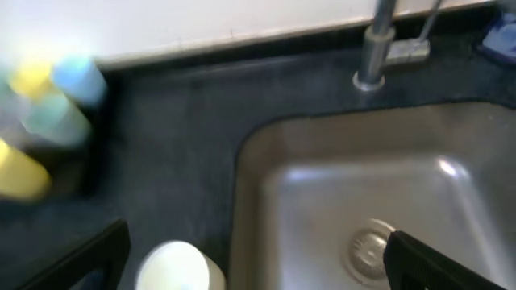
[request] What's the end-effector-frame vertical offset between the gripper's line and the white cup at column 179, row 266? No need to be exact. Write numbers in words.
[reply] Down: sixteen centimetres.
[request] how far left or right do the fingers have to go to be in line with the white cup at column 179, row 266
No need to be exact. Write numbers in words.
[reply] Left: eight centimetres.
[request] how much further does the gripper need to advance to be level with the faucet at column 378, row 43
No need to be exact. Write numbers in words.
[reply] Thirty centimetres.
